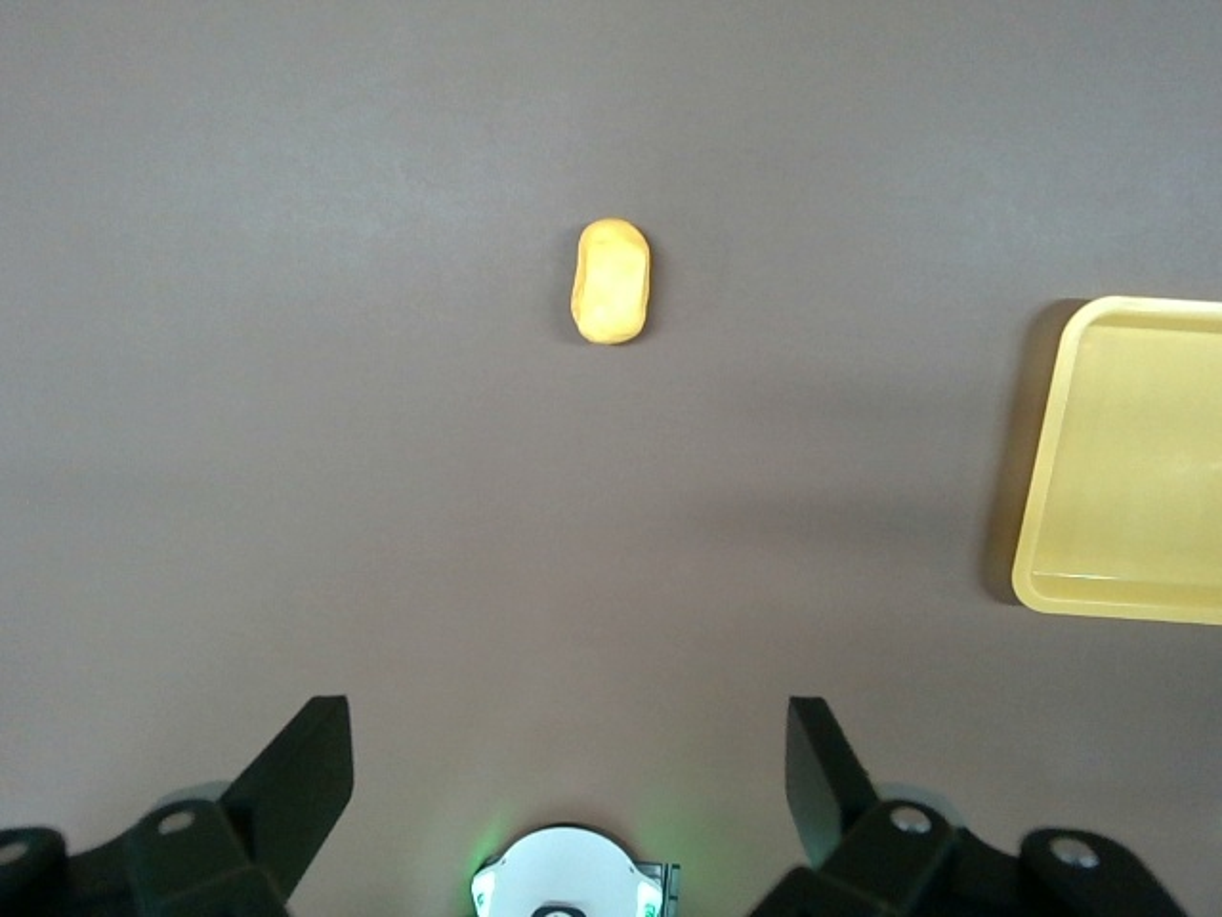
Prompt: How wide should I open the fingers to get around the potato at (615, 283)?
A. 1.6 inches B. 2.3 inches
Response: B

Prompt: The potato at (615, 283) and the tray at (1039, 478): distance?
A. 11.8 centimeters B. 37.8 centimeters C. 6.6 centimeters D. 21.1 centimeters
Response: B

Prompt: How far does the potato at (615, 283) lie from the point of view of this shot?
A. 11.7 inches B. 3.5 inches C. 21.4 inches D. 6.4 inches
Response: C

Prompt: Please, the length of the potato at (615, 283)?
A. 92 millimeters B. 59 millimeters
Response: A

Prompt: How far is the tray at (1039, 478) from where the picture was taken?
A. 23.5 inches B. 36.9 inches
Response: A

